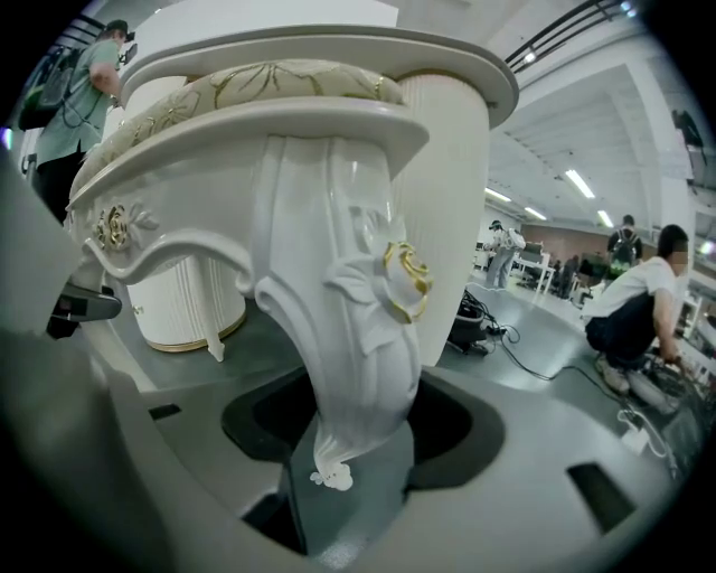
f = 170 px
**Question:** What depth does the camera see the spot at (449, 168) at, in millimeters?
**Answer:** 183 millimeters

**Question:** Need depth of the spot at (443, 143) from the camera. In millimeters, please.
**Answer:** 168 millimeters

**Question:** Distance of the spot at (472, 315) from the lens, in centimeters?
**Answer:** 51.2 centimeters

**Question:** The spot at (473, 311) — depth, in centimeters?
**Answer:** 51.5 centimeters

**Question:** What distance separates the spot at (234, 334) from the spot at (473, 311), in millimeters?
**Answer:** 745 millimeters

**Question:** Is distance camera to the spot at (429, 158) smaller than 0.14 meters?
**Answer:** no

